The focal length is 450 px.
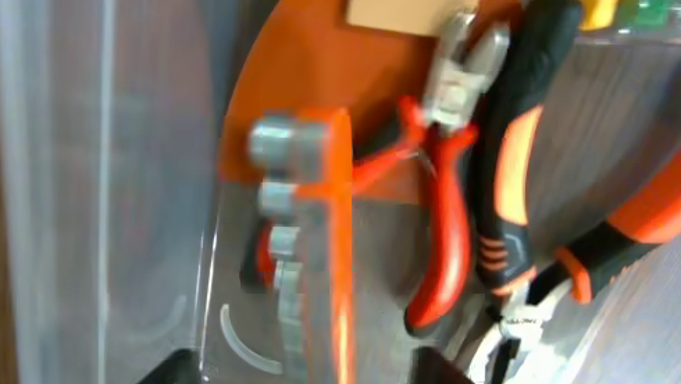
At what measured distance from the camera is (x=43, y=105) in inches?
5.57

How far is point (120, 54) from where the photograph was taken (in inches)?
5.41

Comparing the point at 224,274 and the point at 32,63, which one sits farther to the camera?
the point at 224,274

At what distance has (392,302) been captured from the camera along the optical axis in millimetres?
179

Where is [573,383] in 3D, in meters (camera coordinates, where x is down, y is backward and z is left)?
(0.085, -0.201, -0.102)

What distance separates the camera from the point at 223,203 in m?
0.160

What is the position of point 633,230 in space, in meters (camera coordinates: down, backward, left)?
(0.013, -0.155, -0.097)

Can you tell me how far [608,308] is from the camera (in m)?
0.187

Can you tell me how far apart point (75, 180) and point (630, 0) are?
0.583 feet

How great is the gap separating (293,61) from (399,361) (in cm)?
13.0

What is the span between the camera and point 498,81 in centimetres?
13.2

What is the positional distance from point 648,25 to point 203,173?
5.59 inches

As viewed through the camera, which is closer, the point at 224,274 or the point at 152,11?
the point at 152,11

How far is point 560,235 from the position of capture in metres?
0.169

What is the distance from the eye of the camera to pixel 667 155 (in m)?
0.161

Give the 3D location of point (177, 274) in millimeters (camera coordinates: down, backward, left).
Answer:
(32, -170, 63)

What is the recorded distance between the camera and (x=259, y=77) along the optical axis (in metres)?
0.135

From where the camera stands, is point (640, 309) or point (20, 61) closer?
point (20, 61)

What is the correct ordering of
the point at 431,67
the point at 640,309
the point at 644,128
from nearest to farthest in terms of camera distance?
the point at 431,67
the point at 644,128
the point at 640,309

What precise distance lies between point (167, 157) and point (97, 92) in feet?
0.096

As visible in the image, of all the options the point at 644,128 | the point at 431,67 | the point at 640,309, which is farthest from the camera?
the point at 640,309

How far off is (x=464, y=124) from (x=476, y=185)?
0.067 feet

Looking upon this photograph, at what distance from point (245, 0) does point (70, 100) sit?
0.214 feet
